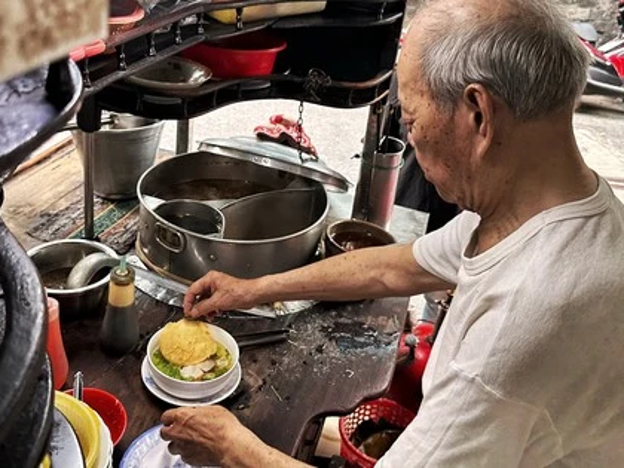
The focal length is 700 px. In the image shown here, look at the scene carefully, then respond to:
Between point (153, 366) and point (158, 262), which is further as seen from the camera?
point (158, 262)

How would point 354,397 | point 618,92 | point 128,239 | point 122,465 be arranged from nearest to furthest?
point 122,465, point 354,397, point 128,239, point 618,92

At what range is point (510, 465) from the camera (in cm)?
138

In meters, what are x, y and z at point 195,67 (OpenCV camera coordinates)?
(-0.40, -0.57, 2.38)

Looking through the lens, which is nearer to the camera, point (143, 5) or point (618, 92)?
point (143, 5)

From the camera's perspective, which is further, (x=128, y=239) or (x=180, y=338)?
(x=128, y=239)

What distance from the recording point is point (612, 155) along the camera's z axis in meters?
7.24

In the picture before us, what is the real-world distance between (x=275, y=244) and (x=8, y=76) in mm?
1973

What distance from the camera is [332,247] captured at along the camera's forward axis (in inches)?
101

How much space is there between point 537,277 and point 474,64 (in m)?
0.42

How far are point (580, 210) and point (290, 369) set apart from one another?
104 centimetres

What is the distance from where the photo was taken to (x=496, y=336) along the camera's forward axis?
134 cm

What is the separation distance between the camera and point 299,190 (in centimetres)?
273

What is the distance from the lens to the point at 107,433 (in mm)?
1433

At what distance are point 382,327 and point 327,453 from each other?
2.07 ft

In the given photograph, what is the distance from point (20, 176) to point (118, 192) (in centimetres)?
62

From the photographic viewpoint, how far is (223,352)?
2055 mm

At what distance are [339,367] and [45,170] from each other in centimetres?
193

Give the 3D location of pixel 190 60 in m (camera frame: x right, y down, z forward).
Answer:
(-0.42, -0.61, 2.42)

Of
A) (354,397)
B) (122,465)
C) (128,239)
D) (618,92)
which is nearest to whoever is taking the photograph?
(122,465)

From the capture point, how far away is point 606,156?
716 cm

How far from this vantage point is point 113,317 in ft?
6.56

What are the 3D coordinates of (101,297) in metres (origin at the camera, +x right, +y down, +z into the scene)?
(-0.67, 0.20, 2.18)
